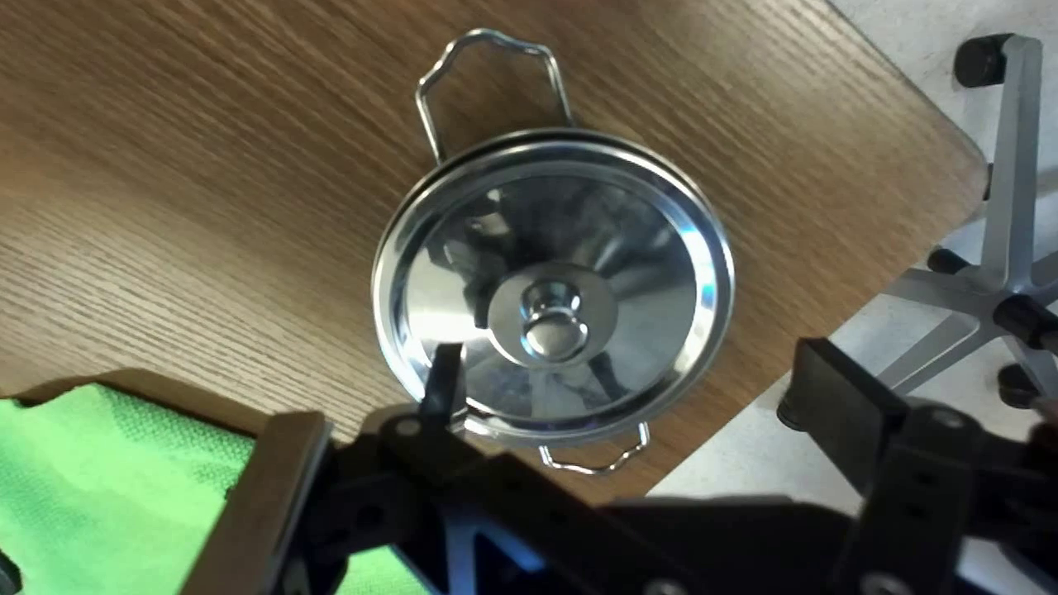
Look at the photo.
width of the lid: 101mm
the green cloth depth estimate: 230mm
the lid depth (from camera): 164mm
